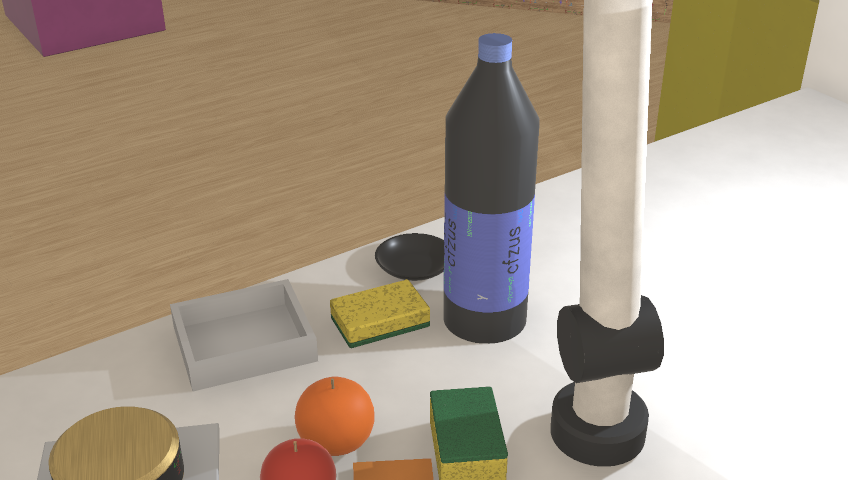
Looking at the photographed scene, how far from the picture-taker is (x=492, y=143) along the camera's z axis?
3.017ft

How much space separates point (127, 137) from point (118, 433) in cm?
273.3

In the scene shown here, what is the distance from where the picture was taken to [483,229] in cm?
97.0

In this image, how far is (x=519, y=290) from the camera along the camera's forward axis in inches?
40.32

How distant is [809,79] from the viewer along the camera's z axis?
1.563 meters

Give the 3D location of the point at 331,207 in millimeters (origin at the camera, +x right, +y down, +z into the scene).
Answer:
(-264, -93, 2915)

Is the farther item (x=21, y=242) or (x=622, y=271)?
(x=21, y=242)

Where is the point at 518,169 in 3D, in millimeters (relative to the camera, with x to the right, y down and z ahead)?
(87, -65, 941)

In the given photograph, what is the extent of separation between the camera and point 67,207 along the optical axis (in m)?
2.917

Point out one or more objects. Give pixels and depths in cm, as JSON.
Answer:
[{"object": "sponge", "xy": [379, 313], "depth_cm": 104.6}, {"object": "bottle", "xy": [489, 199], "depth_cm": 95.1}]

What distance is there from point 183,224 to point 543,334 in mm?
1955

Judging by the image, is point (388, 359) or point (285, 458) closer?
point (285, 458)

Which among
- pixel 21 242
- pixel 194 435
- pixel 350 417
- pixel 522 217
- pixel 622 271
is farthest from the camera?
pixel 21 242

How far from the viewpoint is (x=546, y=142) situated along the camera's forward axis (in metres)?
3.248

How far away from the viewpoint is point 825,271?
115.2 centimetres

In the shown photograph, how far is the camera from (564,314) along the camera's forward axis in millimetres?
868

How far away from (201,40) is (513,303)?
320.8 cm

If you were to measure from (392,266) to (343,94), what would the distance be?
2.471m
